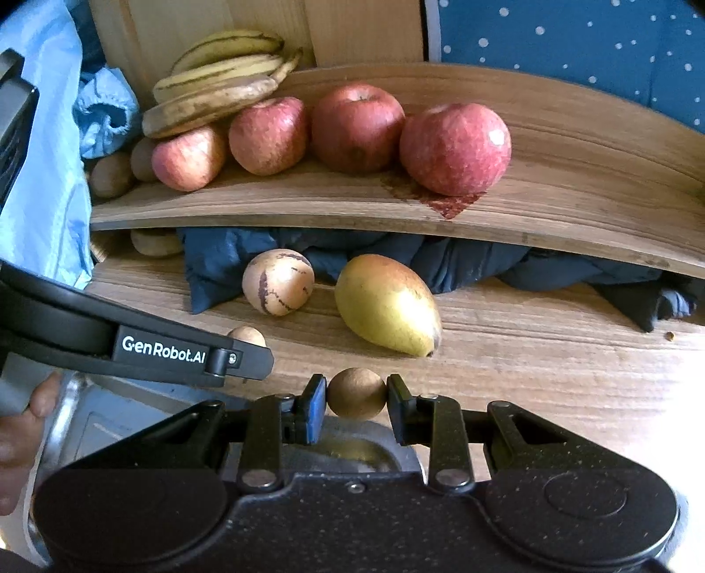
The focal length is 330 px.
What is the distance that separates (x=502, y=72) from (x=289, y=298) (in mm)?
228

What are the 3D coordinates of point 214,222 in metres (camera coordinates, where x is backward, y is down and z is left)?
(-0.228, -0.063, 0.107)

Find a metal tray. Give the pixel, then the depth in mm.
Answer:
(110,423), 191 mm

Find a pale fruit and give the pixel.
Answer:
(157, 243)

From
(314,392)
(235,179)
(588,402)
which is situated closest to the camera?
(314,392)

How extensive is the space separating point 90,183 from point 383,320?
0.348m

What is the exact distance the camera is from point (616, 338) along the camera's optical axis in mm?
187

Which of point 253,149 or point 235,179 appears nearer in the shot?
point 253,149

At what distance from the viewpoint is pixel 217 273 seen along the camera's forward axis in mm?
243

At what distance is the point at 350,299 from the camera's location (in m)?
0.192

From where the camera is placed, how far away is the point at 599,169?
0.201 meters

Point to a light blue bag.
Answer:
(40, 176)

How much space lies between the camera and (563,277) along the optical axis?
20.5 cm

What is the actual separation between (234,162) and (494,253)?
230 mm

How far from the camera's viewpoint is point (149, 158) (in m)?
0.250

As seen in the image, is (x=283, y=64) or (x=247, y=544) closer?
(x=247, y=544)

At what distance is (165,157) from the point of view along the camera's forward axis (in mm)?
208

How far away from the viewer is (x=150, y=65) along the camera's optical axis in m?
0.227

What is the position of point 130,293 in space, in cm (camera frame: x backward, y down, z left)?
(-27.8, -1.2, 23.0)

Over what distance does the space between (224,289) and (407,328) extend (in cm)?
15.2
